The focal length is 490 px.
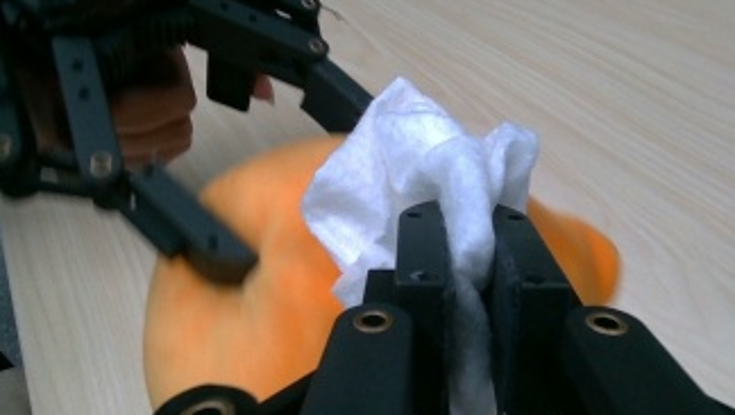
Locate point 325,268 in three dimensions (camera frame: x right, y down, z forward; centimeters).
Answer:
(-1.0, 1.4, 11.8)

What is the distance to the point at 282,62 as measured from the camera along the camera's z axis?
0.593 feet

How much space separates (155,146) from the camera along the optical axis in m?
0.21

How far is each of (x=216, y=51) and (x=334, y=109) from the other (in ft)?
0.15

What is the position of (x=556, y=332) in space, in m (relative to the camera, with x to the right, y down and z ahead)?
(0.028, 0.018, 0.070)

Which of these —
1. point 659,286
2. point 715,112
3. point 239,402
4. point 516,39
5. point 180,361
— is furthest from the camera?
point 516,39

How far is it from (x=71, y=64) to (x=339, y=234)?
0.325 ft

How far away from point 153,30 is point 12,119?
56mm

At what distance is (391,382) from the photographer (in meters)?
0.06

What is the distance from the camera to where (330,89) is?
0.581ft

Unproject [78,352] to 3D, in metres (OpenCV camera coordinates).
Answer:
(-0.128, 0.065, 0.230)

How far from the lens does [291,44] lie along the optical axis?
17.5cm

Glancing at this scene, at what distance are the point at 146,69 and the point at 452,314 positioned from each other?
0.17m

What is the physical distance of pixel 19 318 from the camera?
0.25 metres

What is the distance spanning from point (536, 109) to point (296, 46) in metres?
0.16

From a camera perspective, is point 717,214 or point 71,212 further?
point 71,212

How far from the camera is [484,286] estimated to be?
8.8cm

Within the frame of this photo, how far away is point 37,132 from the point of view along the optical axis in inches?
6.24

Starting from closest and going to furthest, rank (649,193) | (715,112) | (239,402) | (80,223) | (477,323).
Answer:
(239,402) → (477,323) → (649,193) → (715,112) → (80,223)

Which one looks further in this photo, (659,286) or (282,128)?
(282,128)

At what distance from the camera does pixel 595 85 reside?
28.8 cm

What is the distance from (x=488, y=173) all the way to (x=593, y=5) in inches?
12.43

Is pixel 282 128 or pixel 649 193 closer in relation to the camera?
pixel 649 193
